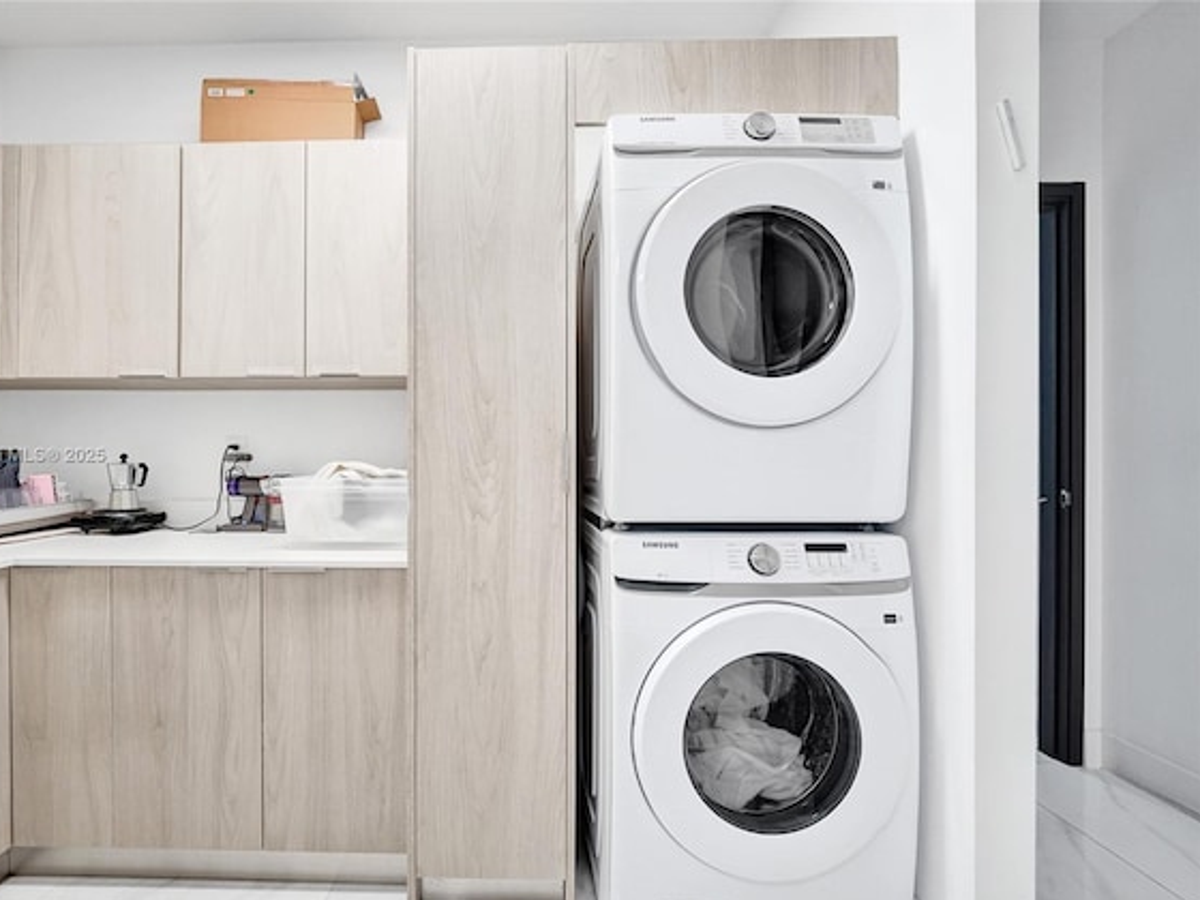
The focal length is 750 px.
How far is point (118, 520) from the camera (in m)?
2.449
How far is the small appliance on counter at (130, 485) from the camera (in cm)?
252.5
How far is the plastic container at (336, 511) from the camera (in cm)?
204.1
